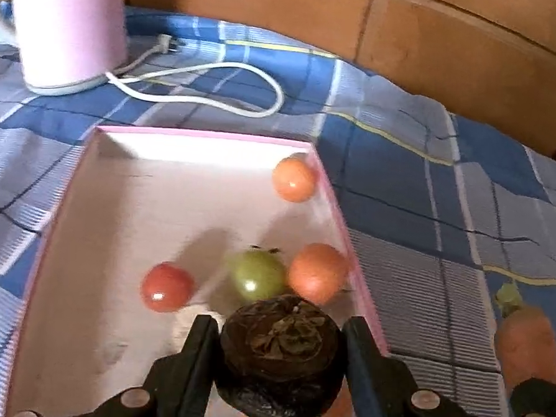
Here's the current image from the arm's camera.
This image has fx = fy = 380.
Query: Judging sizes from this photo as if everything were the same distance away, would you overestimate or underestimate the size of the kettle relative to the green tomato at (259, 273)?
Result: Underestimate
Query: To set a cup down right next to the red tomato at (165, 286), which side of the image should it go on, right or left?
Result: Left
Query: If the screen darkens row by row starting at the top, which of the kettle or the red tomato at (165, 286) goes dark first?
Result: The kettle
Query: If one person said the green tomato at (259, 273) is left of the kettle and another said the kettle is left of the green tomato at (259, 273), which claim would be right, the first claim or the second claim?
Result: The second claim
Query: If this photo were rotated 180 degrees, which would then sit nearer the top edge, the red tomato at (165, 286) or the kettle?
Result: The red tomato
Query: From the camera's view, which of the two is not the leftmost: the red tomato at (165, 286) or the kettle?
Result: The red tomato
